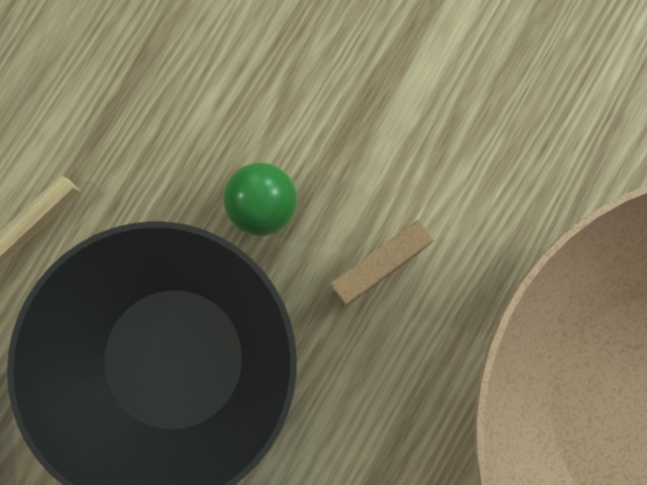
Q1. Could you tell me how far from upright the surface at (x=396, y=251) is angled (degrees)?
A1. 90 deg.

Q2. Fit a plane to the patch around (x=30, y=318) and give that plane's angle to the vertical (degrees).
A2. 28 deg.

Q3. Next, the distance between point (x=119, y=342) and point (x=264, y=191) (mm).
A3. 120 mm.

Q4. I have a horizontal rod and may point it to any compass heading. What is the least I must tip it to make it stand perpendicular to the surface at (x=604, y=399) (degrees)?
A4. 90 deg.

